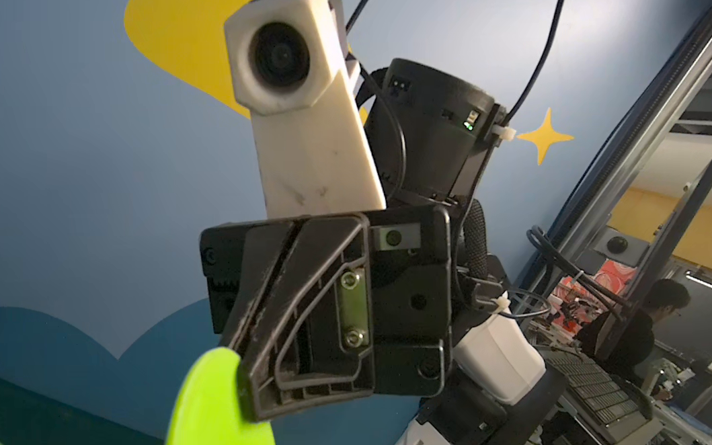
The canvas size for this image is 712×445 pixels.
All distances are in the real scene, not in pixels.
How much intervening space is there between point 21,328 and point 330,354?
0.712 m

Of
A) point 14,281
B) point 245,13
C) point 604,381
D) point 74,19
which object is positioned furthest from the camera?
point 604,381

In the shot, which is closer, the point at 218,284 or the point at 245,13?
the point at 245,13

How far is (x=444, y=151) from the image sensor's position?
266mm

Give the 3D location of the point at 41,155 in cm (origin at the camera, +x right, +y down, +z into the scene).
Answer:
(-44.8, -9.3, 58.3)

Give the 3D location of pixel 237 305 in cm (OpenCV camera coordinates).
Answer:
(-4.0, 2.6, 14.6)

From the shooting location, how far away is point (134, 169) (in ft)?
2.026

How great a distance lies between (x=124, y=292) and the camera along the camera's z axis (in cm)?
65.0

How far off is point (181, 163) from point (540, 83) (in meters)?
0.507

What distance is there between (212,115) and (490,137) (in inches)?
17.85

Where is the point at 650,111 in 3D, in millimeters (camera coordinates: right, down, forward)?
(372, -127, 738)

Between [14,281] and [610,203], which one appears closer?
[14,281]

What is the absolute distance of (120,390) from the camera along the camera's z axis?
68.2 cm

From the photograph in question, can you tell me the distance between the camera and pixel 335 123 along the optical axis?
0.557ft

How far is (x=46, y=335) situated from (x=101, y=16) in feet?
1.489

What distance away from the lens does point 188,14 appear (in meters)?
0.596

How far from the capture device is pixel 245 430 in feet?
0.409

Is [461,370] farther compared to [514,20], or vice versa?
[514,20]

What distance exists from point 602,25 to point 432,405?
0.535 metres

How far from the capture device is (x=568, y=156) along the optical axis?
0.760m

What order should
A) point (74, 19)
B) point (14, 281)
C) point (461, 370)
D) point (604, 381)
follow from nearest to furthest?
point (461, 370)
point (74, 19)
point (14, 281)
point (604, 381)

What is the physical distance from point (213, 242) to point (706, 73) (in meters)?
0.758

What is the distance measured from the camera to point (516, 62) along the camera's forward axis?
71.2 cm
